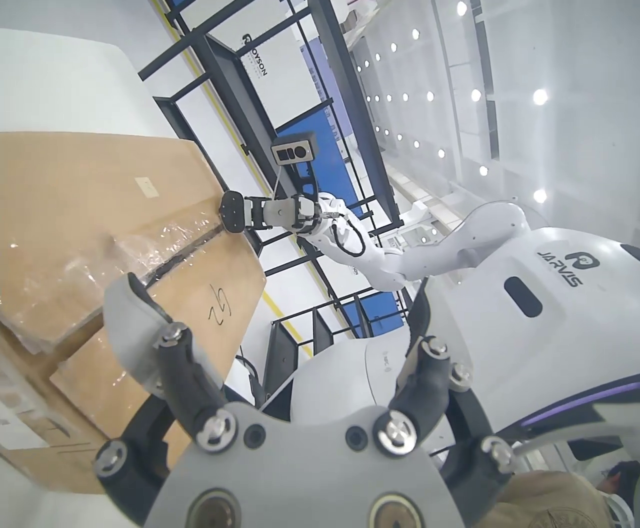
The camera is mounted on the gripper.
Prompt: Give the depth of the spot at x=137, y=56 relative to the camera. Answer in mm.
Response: It's 1481 millimeters away.

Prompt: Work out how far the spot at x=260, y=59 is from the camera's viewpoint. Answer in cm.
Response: 233.8 centimeters, roughly.

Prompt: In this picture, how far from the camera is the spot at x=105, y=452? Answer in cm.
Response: The spot at x=105, y=452 sits about 6.0 centimeters away.

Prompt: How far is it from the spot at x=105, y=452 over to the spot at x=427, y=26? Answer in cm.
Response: Looks like 680.9 centimeters.

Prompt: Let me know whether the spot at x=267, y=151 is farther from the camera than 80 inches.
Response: No

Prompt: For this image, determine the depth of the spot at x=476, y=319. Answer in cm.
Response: Roughly 34.6 centimeters from the viewpoint.

